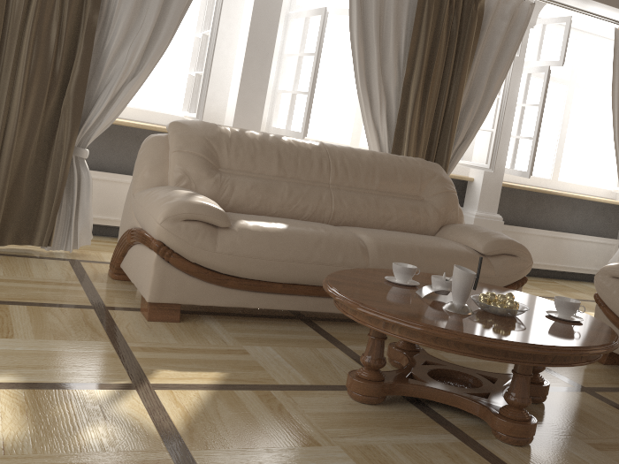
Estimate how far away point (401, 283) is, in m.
3.26
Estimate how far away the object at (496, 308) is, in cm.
299.3
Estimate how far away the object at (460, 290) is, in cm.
289.3
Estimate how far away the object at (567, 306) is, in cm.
311.4
